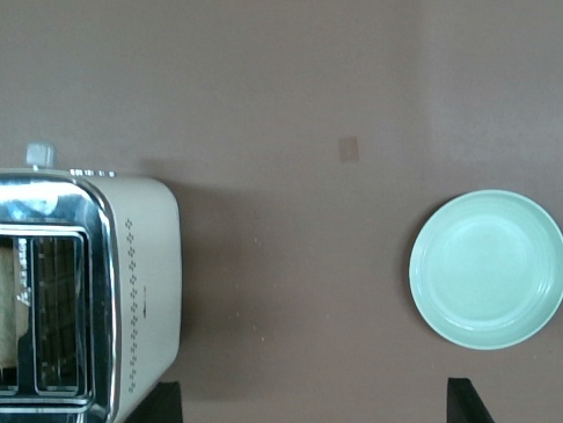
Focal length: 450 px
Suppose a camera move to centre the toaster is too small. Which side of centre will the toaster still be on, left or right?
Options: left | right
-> left
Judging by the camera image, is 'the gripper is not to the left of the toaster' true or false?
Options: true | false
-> true
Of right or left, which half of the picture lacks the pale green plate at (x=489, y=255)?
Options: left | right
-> left
